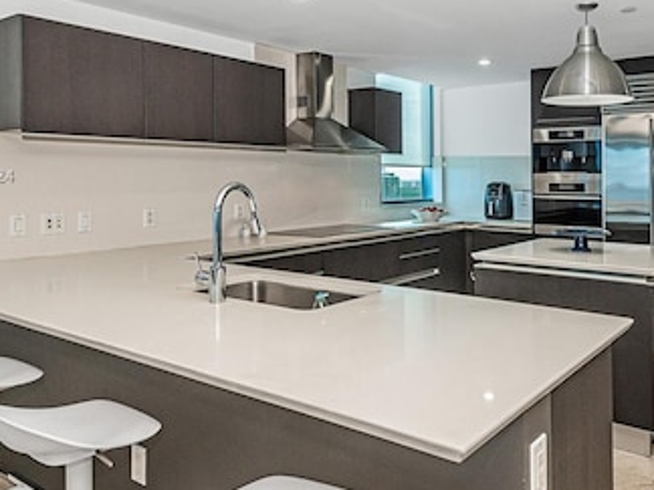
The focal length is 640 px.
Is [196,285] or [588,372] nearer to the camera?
[588,372]

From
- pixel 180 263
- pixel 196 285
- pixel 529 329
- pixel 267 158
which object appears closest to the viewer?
pixel 529 329

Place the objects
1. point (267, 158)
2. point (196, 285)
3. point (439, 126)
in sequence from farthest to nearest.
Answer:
1. point (439, 126)
2. point (267, 158)
3. point (196, 285)

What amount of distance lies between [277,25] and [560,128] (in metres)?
2.64

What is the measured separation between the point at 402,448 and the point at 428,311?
0.57m

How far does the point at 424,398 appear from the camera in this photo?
128 cm

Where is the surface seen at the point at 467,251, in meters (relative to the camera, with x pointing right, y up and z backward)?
(1.23, -0.05, -5.48)

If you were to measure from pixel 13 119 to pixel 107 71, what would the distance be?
0.52m

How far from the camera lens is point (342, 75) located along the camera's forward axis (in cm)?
516

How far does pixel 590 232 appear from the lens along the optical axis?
3422 millimetres

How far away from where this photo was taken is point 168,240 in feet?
13.4

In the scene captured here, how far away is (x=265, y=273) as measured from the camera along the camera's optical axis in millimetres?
2755

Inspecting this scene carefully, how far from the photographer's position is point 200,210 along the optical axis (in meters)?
4.25

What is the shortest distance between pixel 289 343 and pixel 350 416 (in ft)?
1.64

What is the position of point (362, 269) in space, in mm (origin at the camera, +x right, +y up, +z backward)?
(257, -158, -4438)

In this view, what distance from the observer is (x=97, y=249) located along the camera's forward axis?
147 inches

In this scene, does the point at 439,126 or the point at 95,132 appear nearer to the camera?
the point at 95,132

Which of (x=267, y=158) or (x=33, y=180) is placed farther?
(x=267, y=158)

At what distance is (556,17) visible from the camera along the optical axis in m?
3.51

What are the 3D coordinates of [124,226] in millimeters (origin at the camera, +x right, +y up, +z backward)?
(-1156, 121, -3860)

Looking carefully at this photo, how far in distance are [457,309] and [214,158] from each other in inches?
105

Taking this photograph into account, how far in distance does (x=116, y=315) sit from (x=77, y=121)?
1.57 m

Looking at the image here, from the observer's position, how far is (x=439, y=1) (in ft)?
10.6
